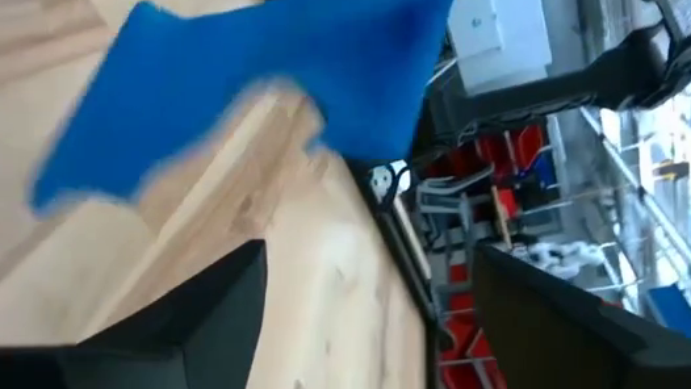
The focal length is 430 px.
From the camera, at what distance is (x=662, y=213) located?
13.044 feet

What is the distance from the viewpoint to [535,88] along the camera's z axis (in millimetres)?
544

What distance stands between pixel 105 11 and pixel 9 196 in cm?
13.9

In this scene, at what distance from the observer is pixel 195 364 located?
61mm

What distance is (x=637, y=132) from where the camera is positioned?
4185 millimetres

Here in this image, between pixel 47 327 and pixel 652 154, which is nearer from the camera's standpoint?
pixel 47 327

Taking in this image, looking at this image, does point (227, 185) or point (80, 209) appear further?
point (227, 185)

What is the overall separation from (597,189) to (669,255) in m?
0.863

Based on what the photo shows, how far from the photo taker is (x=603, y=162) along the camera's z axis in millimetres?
4382

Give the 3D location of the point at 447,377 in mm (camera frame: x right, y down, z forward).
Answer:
(730, 1320, 3104)

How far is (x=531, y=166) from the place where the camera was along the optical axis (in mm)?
4404

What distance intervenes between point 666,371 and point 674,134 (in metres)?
4.848

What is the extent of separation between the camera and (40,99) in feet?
0.667

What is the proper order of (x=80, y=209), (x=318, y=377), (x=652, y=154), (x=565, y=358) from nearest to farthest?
(x=565, y=358), (x=80, y=209), (x=318, y=377), (x=652, y=154)

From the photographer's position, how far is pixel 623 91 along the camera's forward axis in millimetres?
514

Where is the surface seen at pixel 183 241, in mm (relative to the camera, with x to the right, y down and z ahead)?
(-105, 30, 272)

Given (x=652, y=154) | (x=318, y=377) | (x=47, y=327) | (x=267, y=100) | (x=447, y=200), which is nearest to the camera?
(x=47, y=327)

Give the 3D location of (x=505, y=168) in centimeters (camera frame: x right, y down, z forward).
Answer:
(157.1, -25.5, 424.7)

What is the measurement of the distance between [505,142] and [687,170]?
5.082 ft

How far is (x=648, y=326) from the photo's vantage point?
0.226ft

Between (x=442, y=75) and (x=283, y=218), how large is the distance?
29.9 cm

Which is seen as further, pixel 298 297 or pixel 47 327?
pixel 298 297

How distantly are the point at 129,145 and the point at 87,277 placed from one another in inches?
4.24
